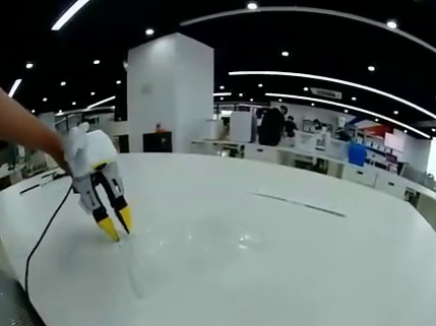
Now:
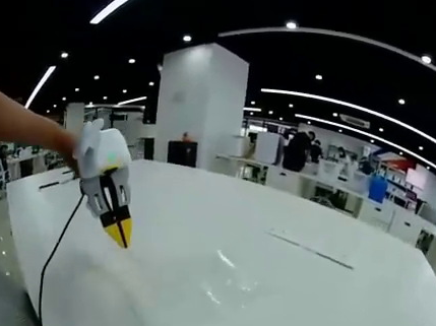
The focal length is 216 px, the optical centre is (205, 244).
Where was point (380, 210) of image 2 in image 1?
[362, 173]
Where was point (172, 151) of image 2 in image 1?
[147, 143]
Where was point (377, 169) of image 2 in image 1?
[354, 137]
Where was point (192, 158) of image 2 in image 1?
[168, 147]
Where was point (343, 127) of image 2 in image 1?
[314, 100]
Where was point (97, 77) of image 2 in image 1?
[63, 83]
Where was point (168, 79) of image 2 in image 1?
[134, 75]
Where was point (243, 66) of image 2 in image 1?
[208, 52]
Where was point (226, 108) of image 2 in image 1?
[195, 95]
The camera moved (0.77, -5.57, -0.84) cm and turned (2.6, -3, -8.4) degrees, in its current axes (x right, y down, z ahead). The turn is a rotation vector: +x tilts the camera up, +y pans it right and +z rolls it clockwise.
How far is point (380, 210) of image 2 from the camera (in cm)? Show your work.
Same point in image 1: (362, 173)
Lens distortion: too large to triangulate
Depth by eye ≈ 169.6 cm
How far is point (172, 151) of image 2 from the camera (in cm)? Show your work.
Same point in image 1: (147, 143)
Lens distortion: too large to triangulate
Depth by eye ≈ 274.5 cm
